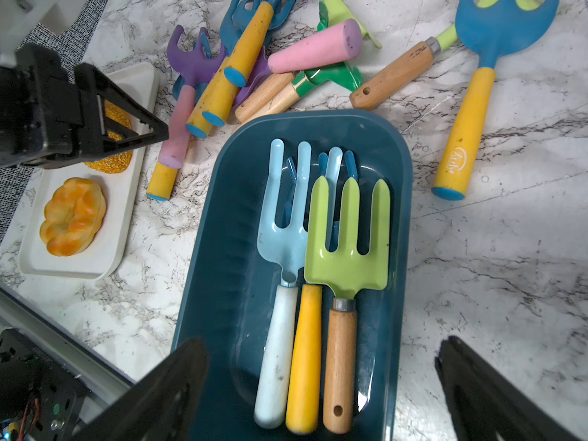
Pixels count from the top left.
[request] what is distance of the dark teal storage box near 232,280 to the camera
Options: 236mm | 362mm | 154mm | 554mm
[reply] 236mm
[request] Tell me the distance between the lime-green rake near 347,270 and the dark teal storage box near 232,280.
Options: 53mm | 25mm | 112mm
[reply] 112mm
[request] Need the yellow handle near 454,170's length.
Options: 106mm | 59mm
[reply] 106mm
